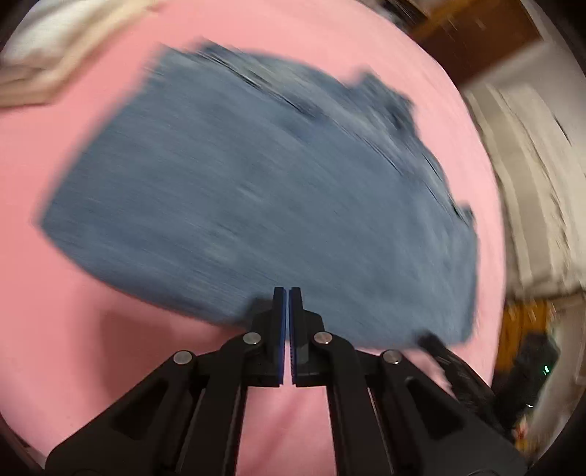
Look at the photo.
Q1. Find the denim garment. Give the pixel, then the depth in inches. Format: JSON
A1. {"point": [263, 204], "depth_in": 6.9}

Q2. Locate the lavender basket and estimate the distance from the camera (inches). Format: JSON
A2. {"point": null, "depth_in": null}

